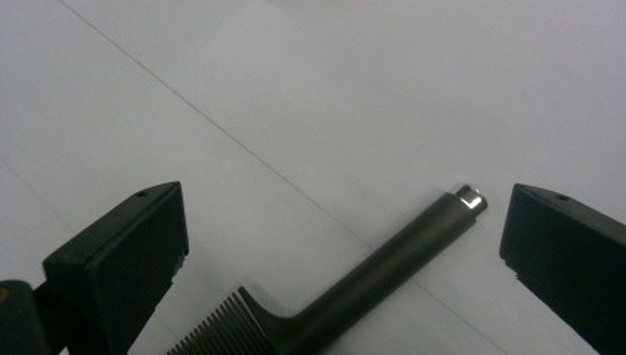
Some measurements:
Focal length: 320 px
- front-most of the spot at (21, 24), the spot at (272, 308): the spot at (272, 308)
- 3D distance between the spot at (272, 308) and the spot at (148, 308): 9.0 centimeters
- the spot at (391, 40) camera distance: 19.0 centimeters
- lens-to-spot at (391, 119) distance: 17.7 centimeters
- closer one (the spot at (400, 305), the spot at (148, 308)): the spot at (148, 308)
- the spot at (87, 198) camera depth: 17.3 centimeters
